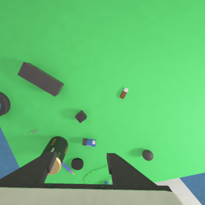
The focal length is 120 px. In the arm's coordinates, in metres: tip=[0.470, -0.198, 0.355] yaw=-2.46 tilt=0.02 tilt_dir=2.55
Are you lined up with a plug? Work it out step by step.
Plug: pixel (123, 93)
Spot straight below the gripper: (88, 98)
Offset right in the picture ≈ 0.120 m
Offset up in the picture ≈ 0.021 m
Picture right, in the arm's axes = (cos(yaw), sin(yaw)) = (cos(-2.46), sin(-2.46)) = (-0.777, -0.630)
Picture up, in the arm's axes = (-sin(yaw), cos(yaw)) = (0.630, -0.777)
Move = offset right × picture right + offset up × picture up = 0.120 × (-0.777, -0.630) + 0.021 × (0.630, -0.777) = (-0.080, -0.092) m
Target = tip + move = (0.470, -0.198) + (-0.080, -0.092) = (0.390, -0.290) m
Distance to move = √((-0.080)² + (-0.092)²) = 0.122 m
Lined up (within 0.02 m)? 0.122 ≥ 0.02, so no
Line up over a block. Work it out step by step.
Block: pixel (80, 116)
Spot straight below the gripper: (88, 98)
Offset right in the picture ≈ -0.026 m
Offset up in the picture ≈ -0.057 m
Picture right, in the arm's axes = (cos(yaw), sin(yaw)) = (cos(-2.46), sin(-2.46)) = (-0.777, -0.630)
Picture up, in the arm's axes = (-sin(yaw), cos(yaw)) = (0.630, -0.777)
Move = offset right × picture right + offset up × picture up = -0.026 × (-0.777, -0.630) + (-0.057) × (0.630, -0.777) = (-0.016, 0.061) m
Target = tip + move = (0.470, -0.198) + (-0.016, 0.061) = (0.454, -0.137) m
Distance to move = √((-0.016)² + 0.061²) = 0.063 m
Lined up before the move (within 0.02 m)? 0.063 ≥ 0.02, so no
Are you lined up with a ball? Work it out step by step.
Ball: pixel (147, 155)
Spot straight below the gripper: (88, 98)
Offset right in the picture ≈ 0.221 m
Offset up in the picture ≈ -0.201 m
Picture right, in the arm's axes = (cos(yaw), sin(yaw)) = (cos(-2.46), sin(-2.46)) = (-0.777, -0.630)
Picture up, in the arm's axes = (-sin(yaw), cos(yaw)) = (0.630, -0.777)
Move = offset right × picture right + offset up × picture up = 0.221 × (-0.777, -0.630) + (-0.201) × (0.630, -0.777) = (-0.298, 0.017) m
Target = tip + move = (0.470, -0.198) + (-0.298, 0.017) = (0.172, -0.181) m
Distance to move = √((-0.298)² + 0.017²) = 0.298 m
Lined up (within 0.02 m)? 0.298 ≥ 0.02, so no
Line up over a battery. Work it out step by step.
Battery: pixel (89, 142)
Spot straight below the gripper: (88, 98)
Offset right in the picture ≈ 0.004 m
Offset up in the picture ≈ -0.159 m
Picture right, in the arm's axes = (cos(yaw), sin(yaw)) = (cos(-2.46), sin(-2.46)) = (-0.777, -0.630)
Picture up, in the arm's axes = (-sin(yaw), cos(yaw)) = (0.630, -0.777)
Move = offset right × picture right + offset up × picture up = 0.004 × (-0.777, -0.630) + (-0.159) × (0.630, -0.777) = (-0.103, 0.121) m
Target = tip + move = (0.470, -0.198) + (-0.103, 0.121) = (0.367, -0.077) m
Distance to move = √((-0.103)² + 0.121²) = 0.159 m
Lined up before the move (within 0.02 m)? 0.159 ≥ 0.02, so no
